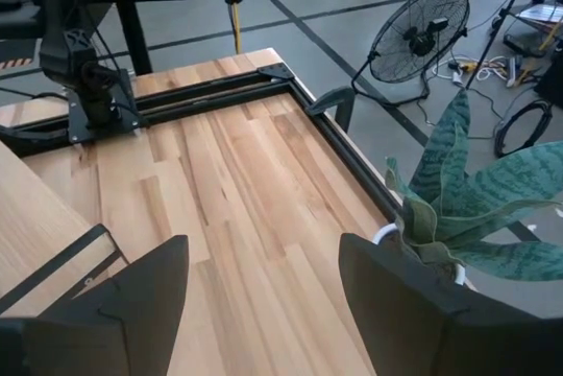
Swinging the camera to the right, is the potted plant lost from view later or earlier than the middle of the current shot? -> later
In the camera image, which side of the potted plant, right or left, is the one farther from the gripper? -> right
